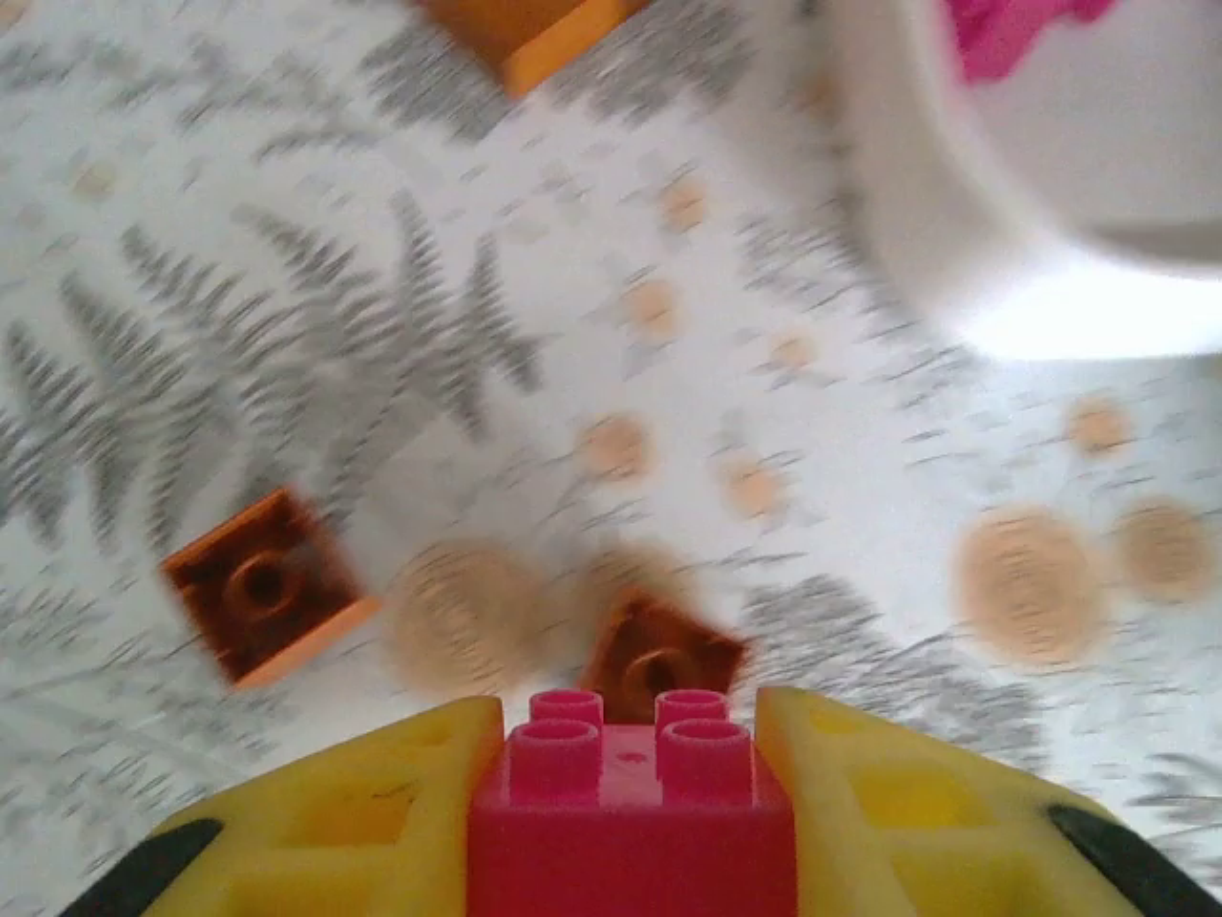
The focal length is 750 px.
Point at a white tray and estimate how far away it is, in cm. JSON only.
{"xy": [1089, 218], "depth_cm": 22.8}
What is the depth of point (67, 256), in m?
0.197
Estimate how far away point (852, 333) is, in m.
0.212
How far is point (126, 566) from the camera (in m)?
0.177
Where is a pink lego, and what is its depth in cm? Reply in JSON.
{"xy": [600, 820], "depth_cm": 6.7}
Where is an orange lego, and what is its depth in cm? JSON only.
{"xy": [270, 593], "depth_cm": 15.8}
